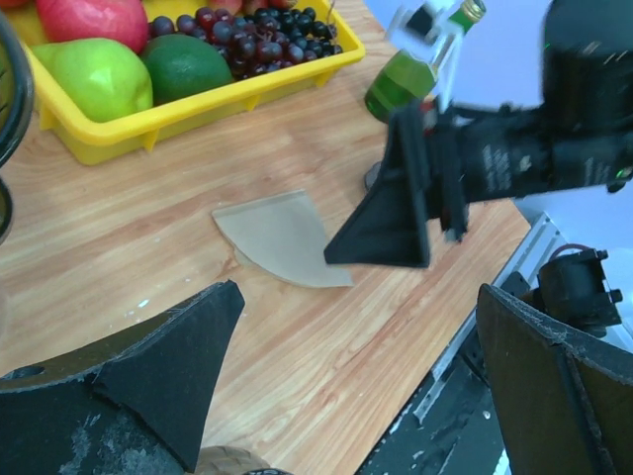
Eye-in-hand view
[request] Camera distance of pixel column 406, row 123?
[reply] The depth of pixel column 406, row 123 is 24.2 centimeters.
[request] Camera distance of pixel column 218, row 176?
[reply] The depth of pixel column 218, row 176 is 41.6 centimeters.
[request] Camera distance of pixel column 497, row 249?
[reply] The depth of pixel column 497, row 249 is 61.2 centimeters.
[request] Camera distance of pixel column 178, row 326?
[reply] The depth of pixel column 178, row 326 is 10.6 centimeters.
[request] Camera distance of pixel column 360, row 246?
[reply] The depth of pixel column 360, row 246 is 29.6 centimeters.
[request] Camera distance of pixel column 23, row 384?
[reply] The depth of pixel column 23, row 384 is 6.8 centimeters.
